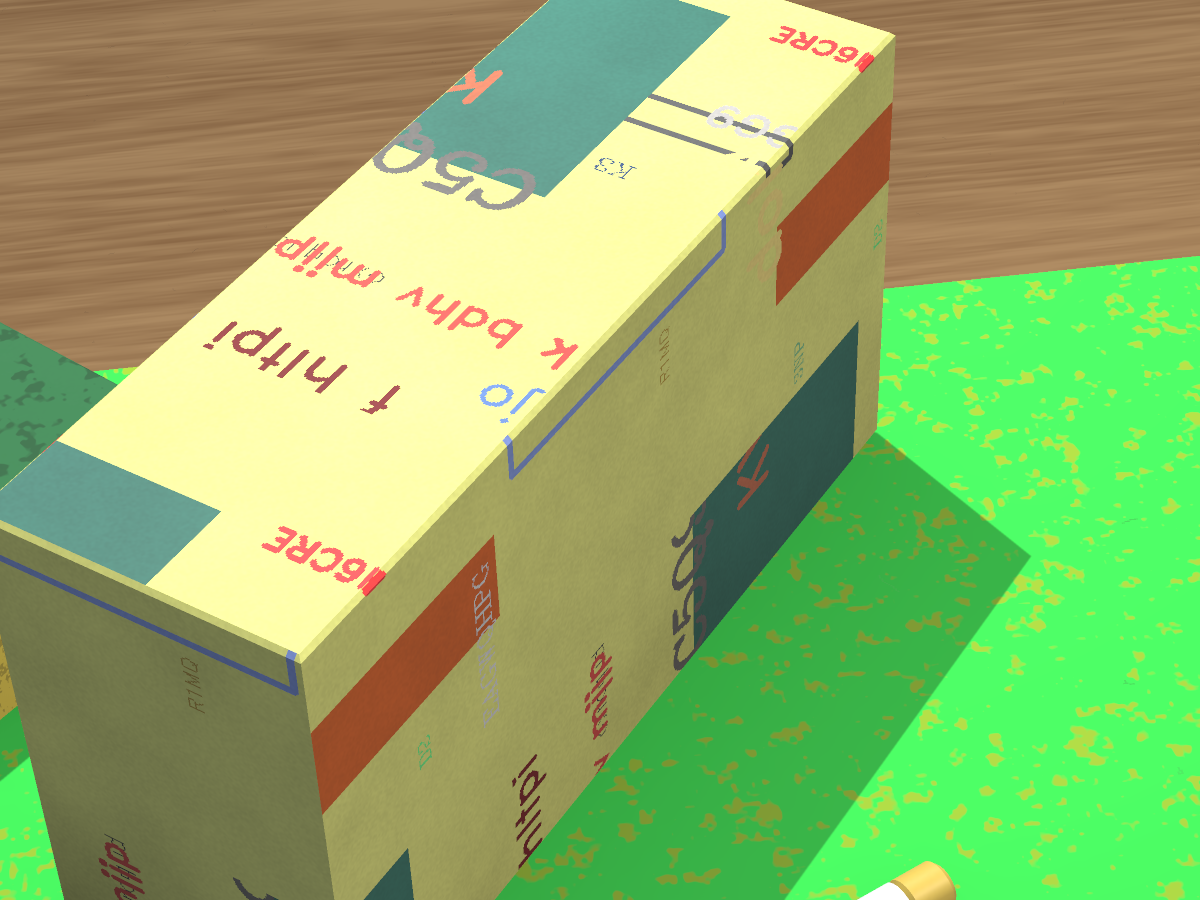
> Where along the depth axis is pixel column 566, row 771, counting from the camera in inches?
19.1
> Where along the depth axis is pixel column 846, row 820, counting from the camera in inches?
19.2
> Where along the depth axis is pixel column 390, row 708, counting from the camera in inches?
16.5
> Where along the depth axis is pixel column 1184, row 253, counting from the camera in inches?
83.3
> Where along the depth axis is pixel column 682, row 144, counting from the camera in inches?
18.8
